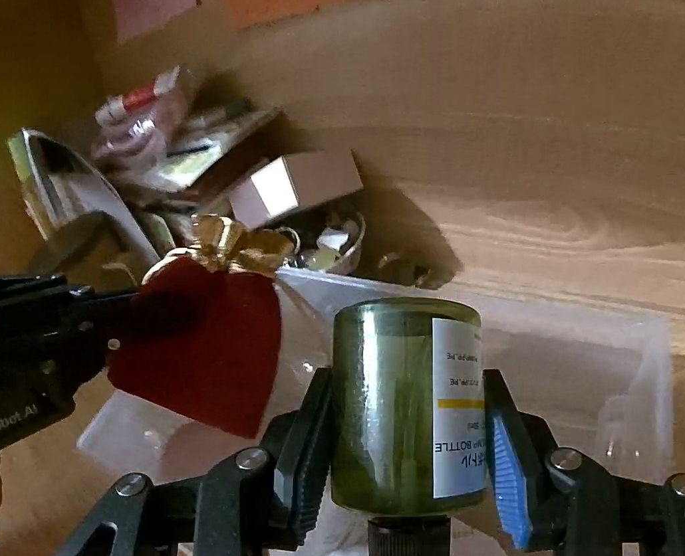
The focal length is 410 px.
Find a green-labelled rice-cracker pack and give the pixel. no green-labelled rice-cracker pack in view
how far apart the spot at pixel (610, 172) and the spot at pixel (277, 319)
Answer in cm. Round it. approx. 21 cm
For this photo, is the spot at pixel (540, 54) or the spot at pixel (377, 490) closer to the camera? the spot at pixel (377, 490)
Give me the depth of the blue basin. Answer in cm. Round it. no blue basin visible
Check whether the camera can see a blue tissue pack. no
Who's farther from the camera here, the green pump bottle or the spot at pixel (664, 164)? the spot at pixel (664, 164)
